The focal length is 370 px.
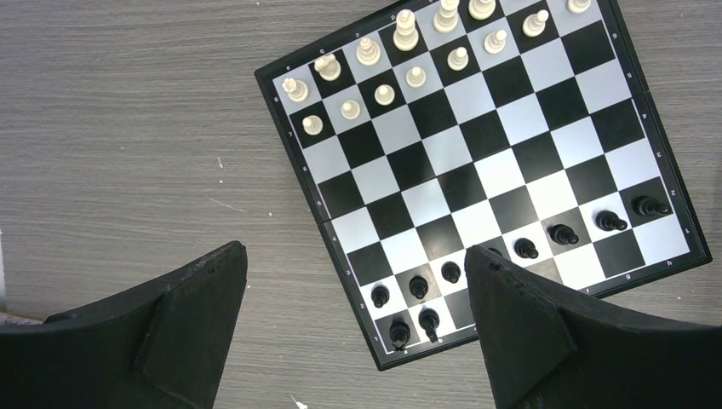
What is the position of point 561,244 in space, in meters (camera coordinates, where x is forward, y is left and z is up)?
(0.289, -0.159, -0.029)

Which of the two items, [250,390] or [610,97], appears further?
[250,390]

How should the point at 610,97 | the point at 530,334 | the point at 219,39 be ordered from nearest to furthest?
the point at 530,334
the point at 610,97
the point at 219,39

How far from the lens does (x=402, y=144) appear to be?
11.89 inches

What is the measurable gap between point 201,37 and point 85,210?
0.678ft

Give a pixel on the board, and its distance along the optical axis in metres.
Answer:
[495, 163], 0.294 metres

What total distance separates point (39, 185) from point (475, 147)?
42.2 centimetres

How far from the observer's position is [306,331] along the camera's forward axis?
346 millimetres

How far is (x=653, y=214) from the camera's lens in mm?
281

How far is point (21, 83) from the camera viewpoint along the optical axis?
1.172ft

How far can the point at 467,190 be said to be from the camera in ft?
0.981

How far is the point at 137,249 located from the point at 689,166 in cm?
49.3

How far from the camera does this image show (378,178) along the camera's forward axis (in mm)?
307

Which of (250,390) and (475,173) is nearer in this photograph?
(475,173)

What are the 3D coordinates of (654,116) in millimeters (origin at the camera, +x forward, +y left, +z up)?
(278, -224, 69)

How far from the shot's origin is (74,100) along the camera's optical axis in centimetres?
35.2

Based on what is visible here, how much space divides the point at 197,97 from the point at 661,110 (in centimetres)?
39.3

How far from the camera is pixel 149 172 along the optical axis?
35.0cm
